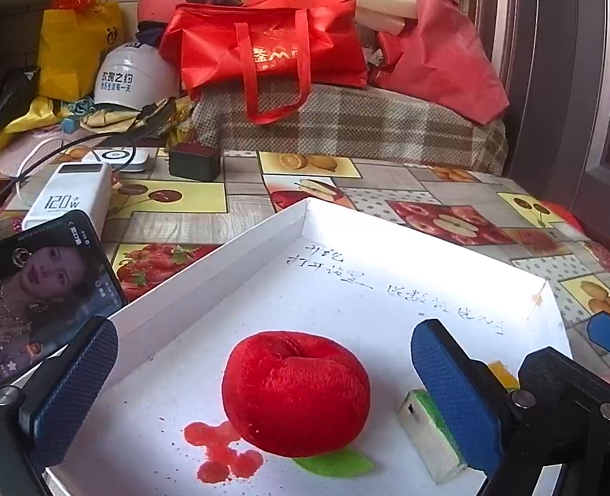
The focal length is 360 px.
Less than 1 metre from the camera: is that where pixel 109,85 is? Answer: yes
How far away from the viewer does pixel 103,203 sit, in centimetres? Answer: 31.6
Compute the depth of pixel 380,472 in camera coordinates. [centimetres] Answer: 15.2
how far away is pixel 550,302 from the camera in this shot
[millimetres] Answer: 252
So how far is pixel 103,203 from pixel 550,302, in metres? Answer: 0.425
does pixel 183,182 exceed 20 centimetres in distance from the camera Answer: yes
